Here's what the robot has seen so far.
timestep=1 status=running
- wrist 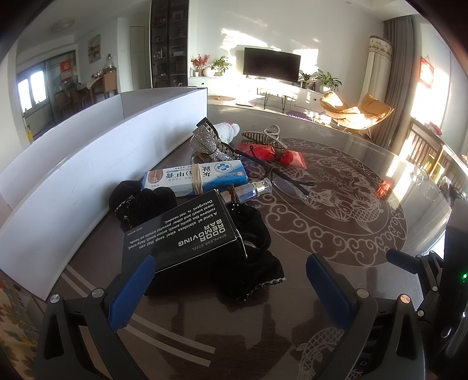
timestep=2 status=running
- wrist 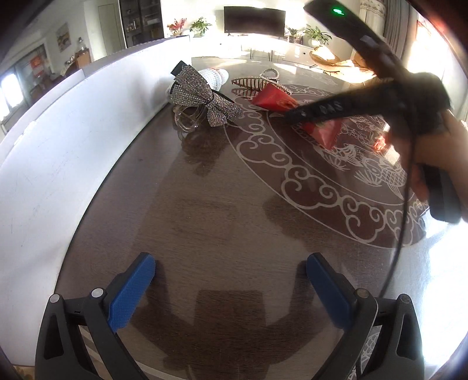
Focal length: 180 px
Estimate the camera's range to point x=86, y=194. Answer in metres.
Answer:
0.134
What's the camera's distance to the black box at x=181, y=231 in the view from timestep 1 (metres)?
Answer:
0.133
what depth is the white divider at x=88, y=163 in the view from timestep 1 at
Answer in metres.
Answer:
0.154
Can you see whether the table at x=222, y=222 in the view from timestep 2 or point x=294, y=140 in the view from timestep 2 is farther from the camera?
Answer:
point x=294, y=140 in the view from timestep 2
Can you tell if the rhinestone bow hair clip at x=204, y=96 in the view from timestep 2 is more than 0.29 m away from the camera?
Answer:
nope
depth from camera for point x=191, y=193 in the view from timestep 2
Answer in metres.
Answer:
0.145
